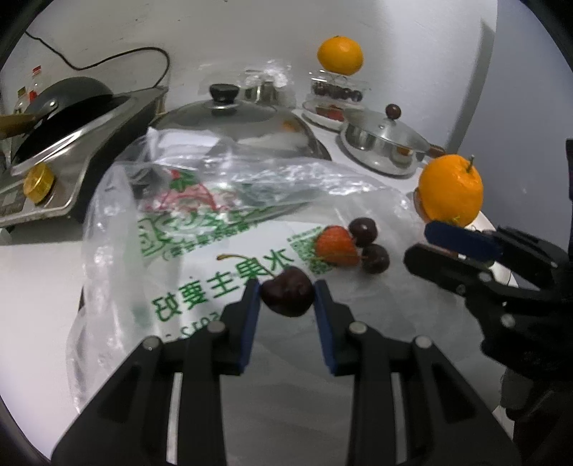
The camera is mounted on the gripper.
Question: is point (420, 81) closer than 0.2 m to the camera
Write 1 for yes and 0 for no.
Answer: 0

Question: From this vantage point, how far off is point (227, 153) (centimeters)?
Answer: 17.5 cm.

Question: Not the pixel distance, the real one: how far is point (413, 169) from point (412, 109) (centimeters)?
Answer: 41.7 cm.

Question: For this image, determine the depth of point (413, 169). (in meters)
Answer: 0.317 m.

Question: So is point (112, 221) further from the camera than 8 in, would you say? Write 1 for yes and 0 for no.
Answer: 0

